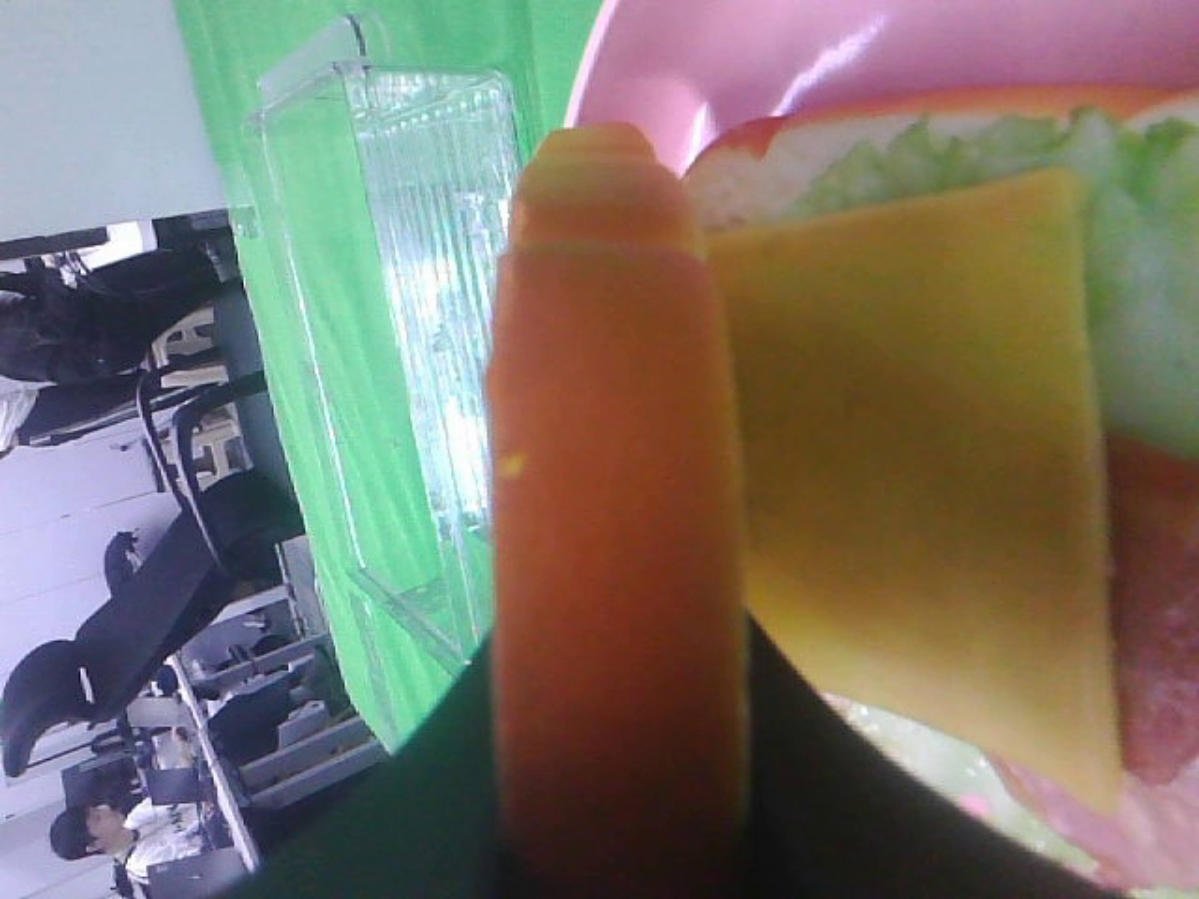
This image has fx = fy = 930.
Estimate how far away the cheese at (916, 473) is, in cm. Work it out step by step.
Real span ≈ 7.7 cm
Endpoints: (891, 204), (941, 728)
Span in the image = √((941 − 891)² + (728 − 204)²) = 526 px
Distance from the camera = focal length × real span ÷ span in the image = 930 × 7.7 ÷ 526 = 13.6 cm
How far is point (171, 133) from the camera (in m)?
0.627
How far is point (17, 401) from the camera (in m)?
3.732
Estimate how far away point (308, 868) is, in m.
0.064
